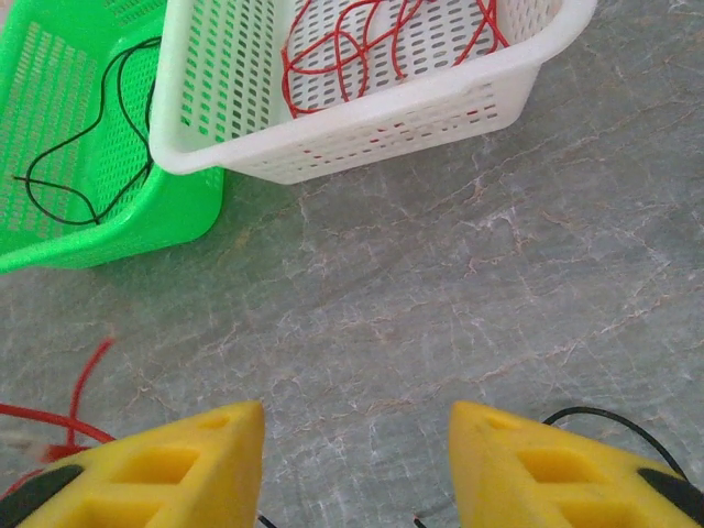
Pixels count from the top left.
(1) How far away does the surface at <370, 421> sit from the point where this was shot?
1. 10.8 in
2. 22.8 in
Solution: 1. 10.8 in
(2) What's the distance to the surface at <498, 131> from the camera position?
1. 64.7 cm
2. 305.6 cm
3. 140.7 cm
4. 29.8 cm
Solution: 4. 29.8 cm
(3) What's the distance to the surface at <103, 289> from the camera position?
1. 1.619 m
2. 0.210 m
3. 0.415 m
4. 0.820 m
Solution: 3. 0.415 m
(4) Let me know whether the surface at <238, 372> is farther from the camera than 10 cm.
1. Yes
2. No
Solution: 1. Yes
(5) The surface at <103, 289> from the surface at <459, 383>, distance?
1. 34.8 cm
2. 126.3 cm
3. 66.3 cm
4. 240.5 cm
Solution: 1. 34.8 cm
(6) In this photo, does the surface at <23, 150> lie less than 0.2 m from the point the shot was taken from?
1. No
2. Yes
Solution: 1. No
